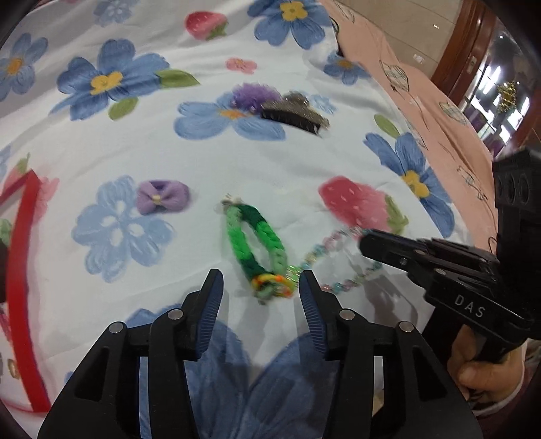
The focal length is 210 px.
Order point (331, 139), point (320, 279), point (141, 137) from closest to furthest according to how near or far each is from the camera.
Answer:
1. point (320, 279)
2. point (141, 137)
3. point (331, 139)

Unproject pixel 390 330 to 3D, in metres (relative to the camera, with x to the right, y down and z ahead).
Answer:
(0.056, 0.047, 0.068)

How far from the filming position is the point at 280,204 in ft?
0.646

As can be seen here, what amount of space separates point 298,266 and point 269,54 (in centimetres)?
54.3

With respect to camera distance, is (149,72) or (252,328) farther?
(149,72)

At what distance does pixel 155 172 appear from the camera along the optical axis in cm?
19.3

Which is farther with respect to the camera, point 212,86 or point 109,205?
point 212,86

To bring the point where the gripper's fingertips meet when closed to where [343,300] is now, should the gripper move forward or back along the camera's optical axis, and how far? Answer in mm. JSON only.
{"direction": "forward", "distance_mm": 22}

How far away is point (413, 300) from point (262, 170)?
21.6 centimetres

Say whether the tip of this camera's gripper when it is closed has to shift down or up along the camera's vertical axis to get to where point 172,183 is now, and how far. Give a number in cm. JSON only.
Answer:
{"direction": "up", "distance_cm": 6.9}

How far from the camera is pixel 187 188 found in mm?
189

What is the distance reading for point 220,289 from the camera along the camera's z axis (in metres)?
0.116

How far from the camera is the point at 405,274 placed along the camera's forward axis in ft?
0.583

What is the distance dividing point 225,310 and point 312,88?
1.639 ft

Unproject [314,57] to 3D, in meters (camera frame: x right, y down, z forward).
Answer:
(0.146, -0.447, 0.421)

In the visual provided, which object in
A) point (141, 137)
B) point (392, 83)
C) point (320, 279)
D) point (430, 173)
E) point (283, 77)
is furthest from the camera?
point (392, 83)

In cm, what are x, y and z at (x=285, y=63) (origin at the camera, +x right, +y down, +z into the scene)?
(6.5, -41.9, 43.2)

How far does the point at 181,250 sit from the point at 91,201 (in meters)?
0.119

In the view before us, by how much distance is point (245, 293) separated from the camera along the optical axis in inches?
5.67

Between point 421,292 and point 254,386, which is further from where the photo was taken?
point 421,292

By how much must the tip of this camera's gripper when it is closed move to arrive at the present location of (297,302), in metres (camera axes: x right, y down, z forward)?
(0.028, 0.025, 0.016)

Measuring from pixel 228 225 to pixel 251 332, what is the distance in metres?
0.086

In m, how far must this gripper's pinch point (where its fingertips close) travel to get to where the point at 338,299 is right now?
0.072

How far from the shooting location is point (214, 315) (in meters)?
0.095

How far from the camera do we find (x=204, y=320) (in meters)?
0.080

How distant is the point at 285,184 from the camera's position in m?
0.213
